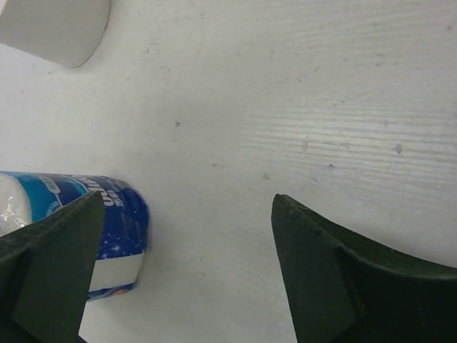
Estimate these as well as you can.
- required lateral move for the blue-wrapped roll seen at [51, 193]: left
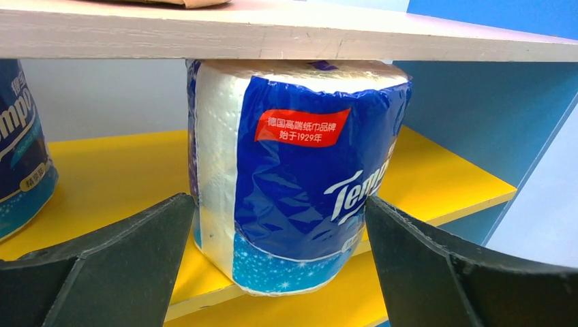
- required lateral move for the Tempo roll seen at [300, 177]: right
